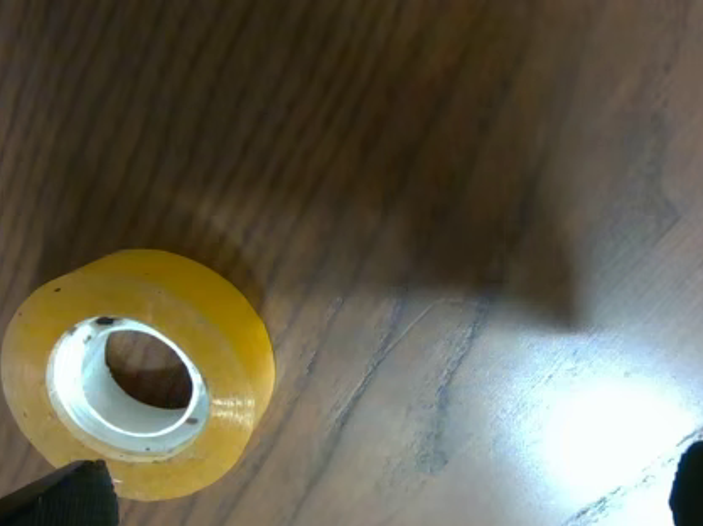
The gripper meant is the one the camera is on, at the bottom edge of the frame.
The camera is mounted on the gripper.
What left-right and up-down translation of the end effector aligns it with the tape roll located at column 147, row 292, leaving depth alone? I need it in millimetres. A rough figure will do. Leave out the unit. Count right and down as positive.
[-45, -28]

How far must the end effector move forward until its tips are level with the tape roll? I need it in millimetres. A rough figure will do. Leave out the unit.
27

